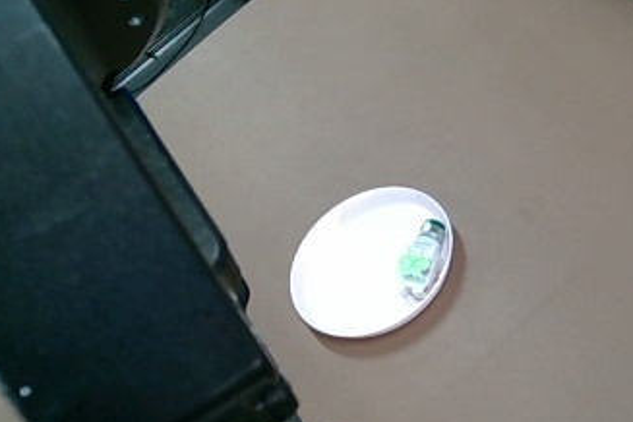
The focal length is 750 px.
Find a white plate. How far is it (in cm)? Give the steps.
Location: (347, 295)
Edge pixels: (310, 325), (434, 201)
Size in pixels = √((434 - 310)² + (325 - 201)²) = 175 px
Physical size ≈ 18.5 cm
Depth = focal length × physical size / size in pixels = 750 × 18.5 / 175 = 79.3 cm
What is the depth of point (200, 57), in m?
1.18
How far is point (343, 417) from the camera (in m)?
0.71
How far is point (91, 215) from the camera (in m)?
0.11
